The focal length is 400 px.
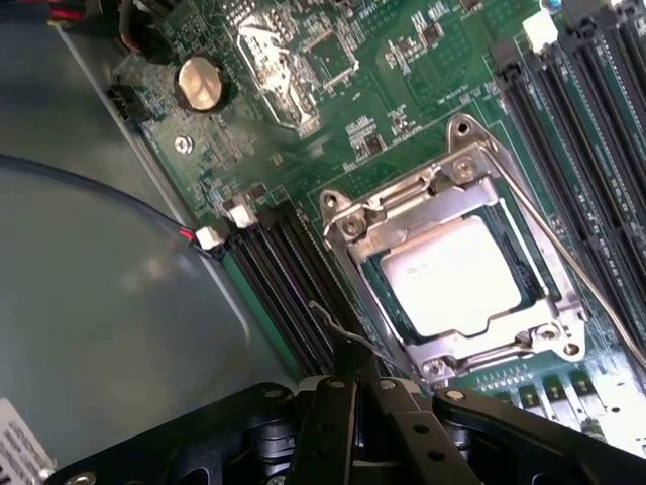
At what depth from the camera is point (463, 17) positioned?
0.421 feet

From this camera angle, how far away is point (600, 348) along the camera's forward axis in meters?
0.150

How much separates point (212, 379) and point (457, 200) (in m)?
0.117

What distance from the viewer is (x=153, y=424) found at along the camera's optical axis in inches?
5.16

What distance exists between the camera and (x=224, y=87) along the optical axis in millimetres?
157

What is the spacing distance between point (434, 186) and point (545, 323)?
0.217ft

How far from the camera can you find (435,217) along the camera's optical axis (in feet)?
0.475

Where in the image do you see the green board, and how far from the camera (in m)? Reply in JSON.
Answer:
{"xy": [404, 91], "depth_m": 0.141}

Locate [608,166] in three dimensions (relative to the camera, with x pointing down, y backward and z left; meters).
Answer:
(-0.026, -0.128, -0.093)

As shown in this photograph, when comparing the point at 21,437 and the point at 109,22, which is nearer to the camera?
the point at 21,437

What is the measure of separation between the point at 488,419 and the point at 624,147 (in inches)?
3.86

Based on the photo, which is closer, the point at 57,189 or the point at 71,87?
the point at 57,189

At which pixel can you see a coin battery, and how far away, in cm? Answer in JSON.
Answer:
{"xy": [201, 83], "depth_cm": 15.8}

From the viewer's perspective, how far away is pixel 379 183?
15.5 cm

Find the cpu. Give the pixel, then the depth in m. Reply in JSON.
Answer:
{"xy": [456, 276], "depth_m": 0.149}

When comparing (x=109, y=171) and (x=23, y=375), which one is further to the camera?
(x=109, y=171)

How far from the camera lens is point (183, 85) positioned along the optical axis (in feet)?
0.525

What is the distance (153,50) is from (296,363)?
14.9 centimetres

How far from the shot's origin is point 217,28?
154 mm

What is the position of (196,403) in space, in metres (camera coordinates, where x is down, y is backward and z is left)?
(0.059, -0.148, 0.047)
